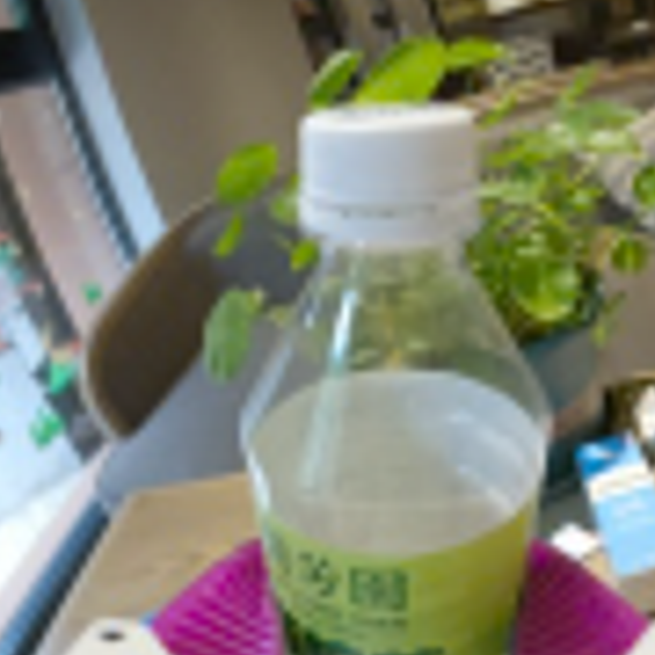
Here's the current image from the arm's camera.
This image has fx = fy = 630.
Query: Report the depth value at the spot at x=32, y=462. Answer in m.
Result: around 1.225 m
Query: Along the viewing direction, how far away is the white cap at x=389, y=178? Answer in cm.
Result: around 8.2 cm
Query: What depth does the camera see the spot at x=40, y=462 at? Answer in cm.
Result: around 124.4 cm
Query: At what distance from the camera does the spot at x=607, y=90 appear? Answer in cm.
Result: around 122.1 cm
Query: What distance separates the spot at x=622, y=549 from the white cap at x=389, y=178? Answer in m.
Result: around 0.272 m
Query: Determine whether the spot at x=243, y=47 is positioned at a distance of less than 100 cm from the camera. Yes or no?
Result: no
